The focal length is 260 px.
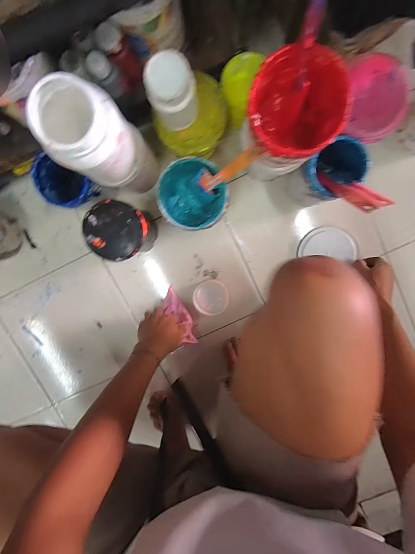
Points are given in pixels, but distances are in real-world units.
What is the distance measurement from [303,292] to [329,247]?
14.85 inches

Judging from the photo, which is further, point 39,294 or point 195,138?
point 39,294

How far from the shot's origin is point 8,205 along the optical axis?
57.5cm

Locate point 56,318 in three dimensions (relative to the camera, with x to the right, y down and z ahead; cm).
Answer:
(-36.5, 9.9, 62.8)

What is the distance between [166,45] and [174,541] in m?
0.645

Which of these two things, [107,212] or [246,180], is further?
[246,180]

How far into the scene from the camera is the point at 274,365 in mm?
278

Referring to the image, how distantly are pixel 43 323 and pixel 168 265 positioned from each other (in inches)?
13.25

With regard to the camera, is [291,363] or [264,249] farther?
[264,249]

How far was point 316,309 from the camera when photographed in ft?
0.848

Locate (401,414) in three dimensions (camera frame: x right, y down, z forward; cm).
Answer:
(26.7, 18.9, 35.9)

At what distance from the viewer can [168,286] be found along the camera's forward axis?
618mm

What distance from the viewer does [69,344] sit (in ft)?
2.116

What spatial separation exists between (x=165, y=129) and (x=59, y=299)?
1.499 feet

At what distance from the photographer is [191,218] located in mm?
560

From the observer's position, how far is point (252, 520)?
251 millimetres

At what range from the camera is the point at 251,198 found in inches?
22.74

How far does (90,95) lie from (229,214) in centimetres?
35.5

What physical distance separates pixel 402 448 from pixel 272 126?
49.9 centimetres

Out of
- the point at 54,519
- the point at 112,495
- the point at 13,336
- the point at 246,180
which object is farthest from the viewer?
the point at 13,336

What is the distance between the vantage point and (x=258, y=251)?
1.983 feet

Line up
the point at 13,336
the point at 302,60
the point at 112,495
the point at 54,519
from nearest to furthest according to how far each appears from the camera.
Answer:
the point at 54,519
the point at 302,60
the point at 112,495
the point at 13,336

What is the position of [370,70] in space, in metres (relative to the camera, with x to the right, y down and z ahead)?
(0.267, -0.338, 0.426)
